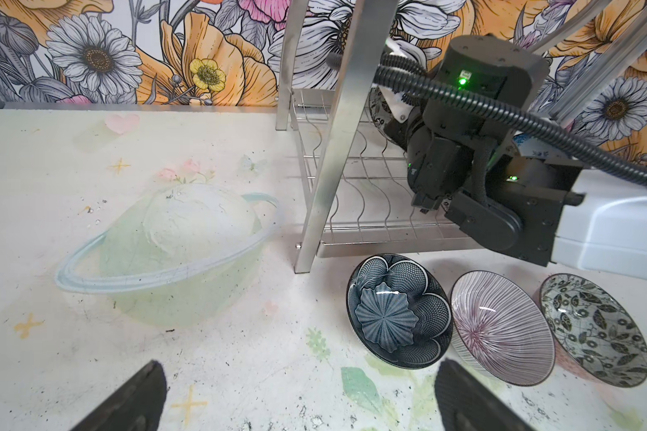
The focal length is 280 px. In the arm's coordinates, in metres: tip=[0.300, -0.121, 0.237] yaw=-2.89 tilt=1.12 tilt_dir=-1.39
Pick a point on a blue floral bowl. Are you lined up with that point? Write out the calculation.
Blue floral bowl: at (397, 300)
Spot straight below the gripper: (268, 424)
Gap right in the picture ≈ 0.149 m
Gap up in the picture ≈ 0.117 m
Picture right, in the arm's axes = (cos(yaw), sin(yaw)) = (cos(-2.89), sin(-2.89)) = (-0.969, -0.249)
Picture up, in the arm's axes = (-sin(yaw), cos(yaw)) = (0.249, -0.969)
Move = gap right × picture right + gap up × picture up = 0.149 × (-0.969, -0.249) + 0.117 × (0.249, -0.969) = (-0.115, -0.150) m
Goal = tip + move = (0.300, -0.121) + (-0.115, -0.150) = (0.185, -0.271) m
Distance to move = √((-0.115)² + (-0.150)²) = 0.189 m
Lined up (within 0.02 m)? 0.189 ≥ 0.02, so no
